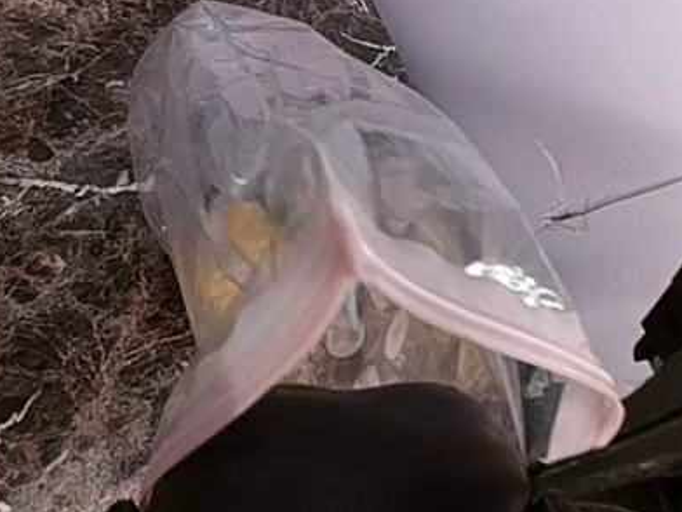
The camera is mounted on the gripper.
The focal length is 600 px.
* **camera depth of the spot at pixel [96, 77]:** 36 cm
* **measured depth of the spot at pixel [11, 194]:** 30 cm
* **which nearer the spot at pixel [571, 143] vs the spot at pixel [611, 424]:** the spot at pixel [611, 424]
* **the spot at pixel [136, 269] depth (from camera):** 35 cm
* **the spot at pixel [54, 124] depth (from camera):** 33 cm
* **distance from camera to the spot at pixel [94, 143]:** 35 cm
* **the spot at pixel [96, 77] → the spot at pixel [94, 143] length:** 5 cm
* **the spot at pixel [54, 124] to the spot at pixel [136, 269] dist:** 10 cm
